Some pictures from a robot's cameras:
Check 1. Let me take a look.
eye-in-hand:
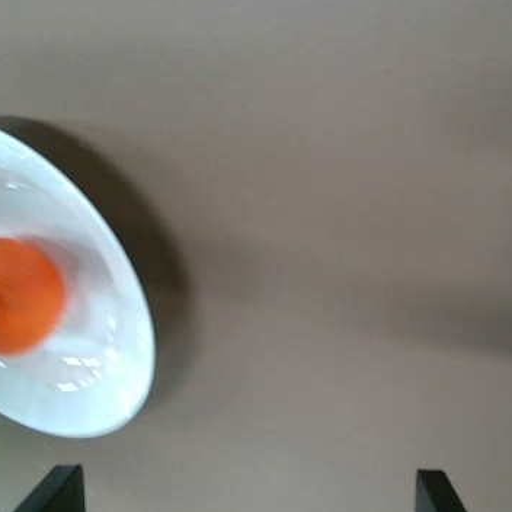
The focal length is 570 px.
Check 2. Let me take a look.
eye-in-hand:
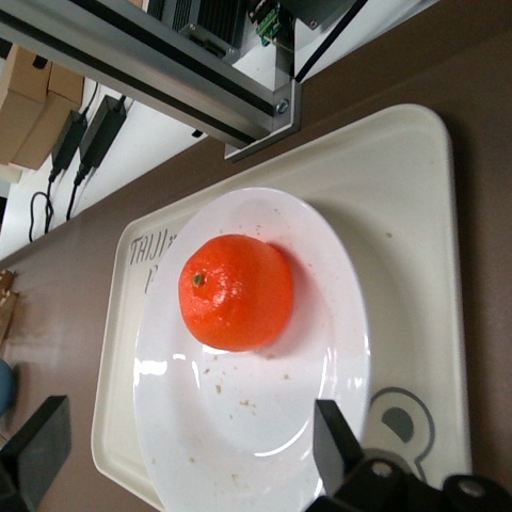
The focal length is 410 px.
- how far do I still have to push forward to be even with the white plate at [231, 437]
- About 11.9 centimetres
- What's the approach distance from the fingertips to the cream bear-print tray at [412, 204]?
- About 6.8 centimetres
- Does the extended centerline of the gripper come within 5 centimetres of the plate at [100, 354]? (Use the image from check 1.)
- No
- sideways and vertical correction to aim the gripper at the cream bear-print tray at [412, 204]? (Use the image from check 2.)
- Right: 11.4 centimetres, up: 8.1 centimetres
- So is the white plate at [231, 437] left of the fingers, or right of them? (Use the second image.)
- Right
